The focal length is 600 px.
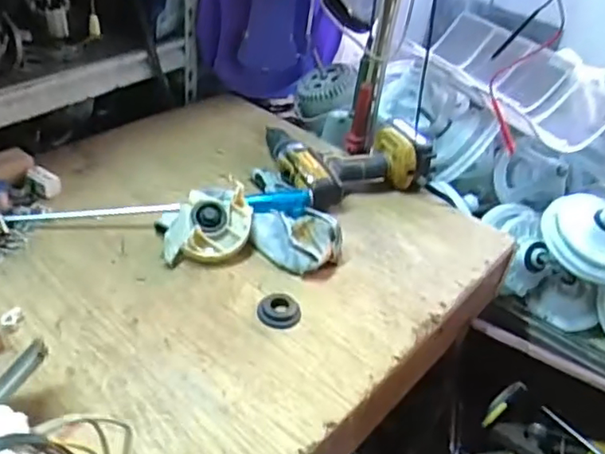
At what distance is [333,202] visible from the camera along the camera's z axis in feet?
2.732

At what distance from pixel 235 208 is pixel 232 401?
0.829 ft

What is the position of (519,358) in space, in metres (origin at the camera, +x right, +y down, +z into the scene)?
(0.311, 0.189, 0.865)

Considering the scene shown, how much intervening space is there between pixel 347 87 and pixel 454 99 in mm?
212

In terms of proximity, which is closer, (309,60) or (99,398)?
(99,398)

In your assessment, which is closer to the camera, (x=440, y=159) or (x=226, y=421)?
(x=226, y=421)

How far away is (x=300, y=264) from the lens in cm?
72.3

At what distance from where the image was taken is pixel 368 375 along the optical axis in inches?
24.76

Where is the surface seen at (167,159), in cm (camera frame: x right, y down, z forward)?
(-20.6, -10.3, 92.1)

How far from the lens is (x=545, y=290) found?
93.0cm

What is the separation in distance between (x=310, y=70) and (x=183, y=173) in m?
0.341

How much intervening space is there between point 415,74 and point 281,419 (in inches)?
27.08

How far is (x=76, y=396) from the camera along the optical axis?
1.868 feet

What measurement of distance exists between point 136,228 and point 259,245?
157mm

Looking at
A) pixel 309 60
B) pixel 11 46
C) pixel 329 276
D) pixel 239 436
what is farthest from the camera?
pixel 309 60

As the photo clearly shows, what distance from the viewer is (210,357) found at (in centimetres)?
62.8

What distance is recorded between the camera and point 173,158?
92.2 cm

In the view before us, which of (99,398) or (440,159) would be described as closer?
(99,398)

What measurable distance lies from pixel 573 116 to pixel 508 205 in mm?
182

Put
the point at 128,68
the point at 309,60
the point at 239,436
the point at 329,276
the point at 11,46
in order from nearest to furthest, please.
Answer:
the point at 239,436, the point at 329,276, the point at 11,46, the point at 128,68, the point at 309,60

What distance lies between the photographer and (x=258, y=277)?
2.367 ft

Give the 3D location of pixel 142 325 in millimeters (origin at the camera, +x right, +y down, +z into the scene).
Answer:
(-172, 106, 650)

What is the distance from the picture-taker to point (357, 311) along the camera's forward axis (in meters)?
0.703
